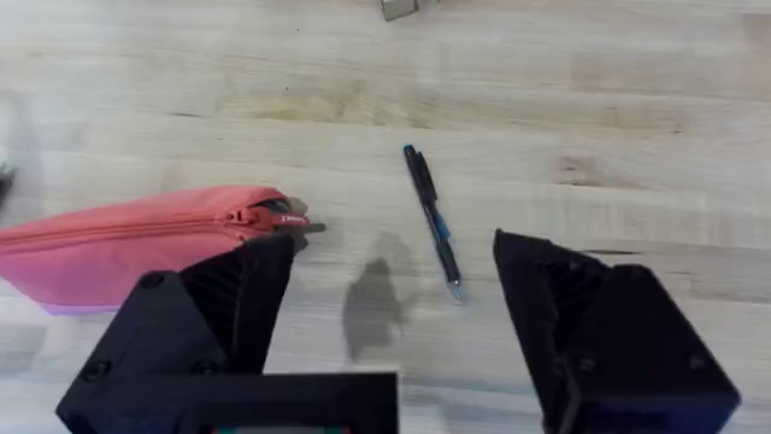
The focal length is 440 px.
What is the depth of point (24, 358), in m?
0.381
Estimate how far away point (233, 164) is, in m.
0.410
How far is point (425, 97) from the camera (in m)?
0.416
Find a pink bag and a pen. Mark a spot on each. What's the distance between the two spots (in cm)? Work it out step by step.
Pink bag: pixel (76, 257), depth ≈ 30.9 cm
Pen: pixel (413, 157), depth ≈ 39.4 cm
Offset in the image plane ≈ 25.5 cm
Depth offset = 39.4 - 30.9 = 8.5 cm
Total distance = sqrt(offset in the image plane^2 + depth offset^2) = sqrt(25.5^2 + 8.5^2) = 26.9 cm
